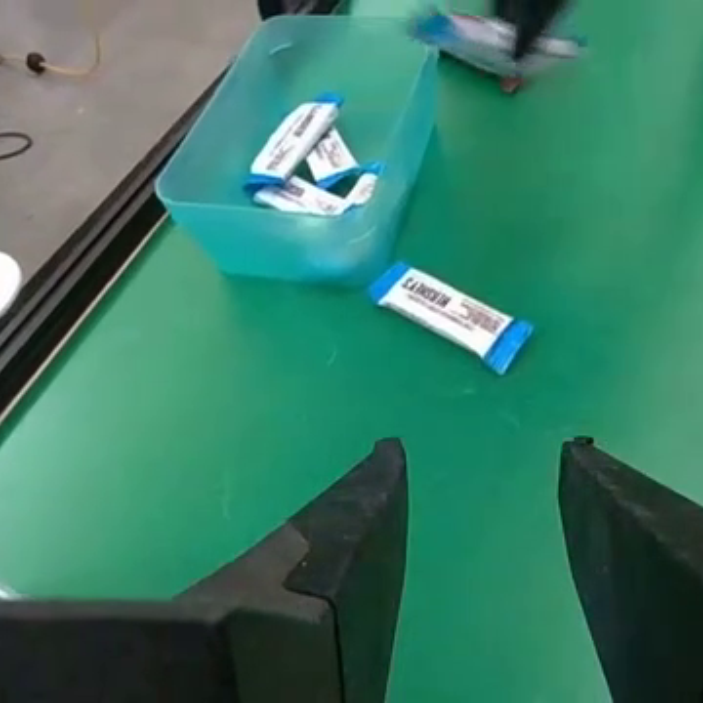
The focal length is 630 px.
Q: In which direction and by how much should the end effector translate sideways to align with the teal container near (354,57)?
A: Compared with the fingertips, the teal container near (354,57) sits off to the side by 2.5 inches to the left.
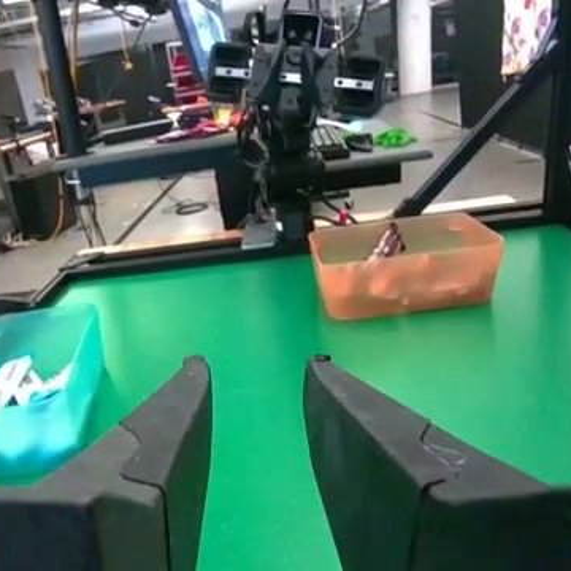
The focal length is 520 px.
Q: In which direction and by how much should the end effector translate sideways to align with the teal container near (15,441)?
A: Compared with the fingertips, the teal container near (15,441) sits off to the side by 6.2 inches to the left.
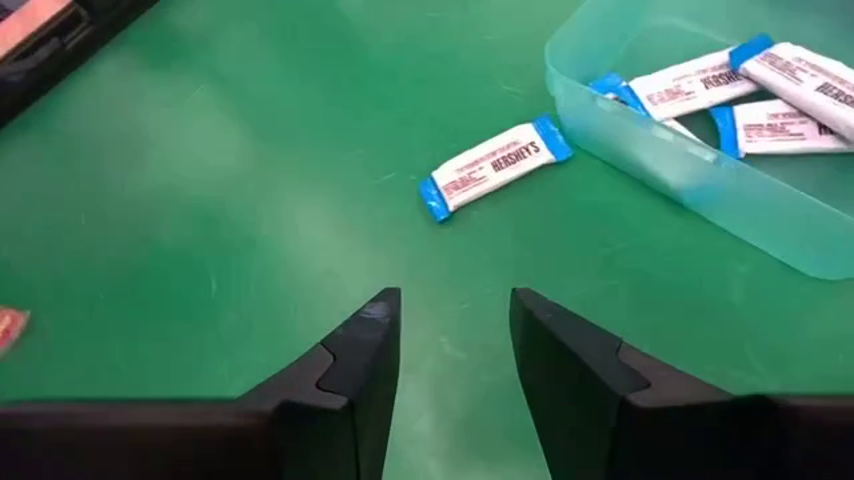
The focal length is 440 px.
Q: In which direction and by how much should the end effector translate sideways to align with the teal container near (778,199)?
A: Compared with the fingertips, the teal container near (778,199) sits off to the side by 5.4 inches to the right.
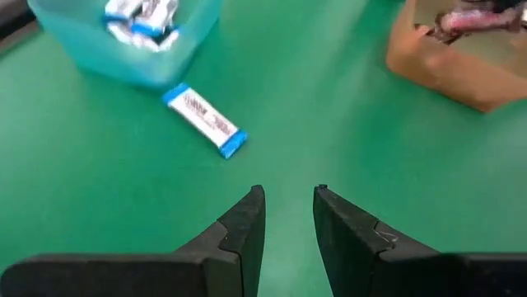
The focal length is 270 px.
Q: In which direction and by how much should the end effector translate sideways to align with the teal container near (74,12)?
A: Compared with the fingertips, the teal container near (74,12) sits off to the side by 8.1 inches to the left.
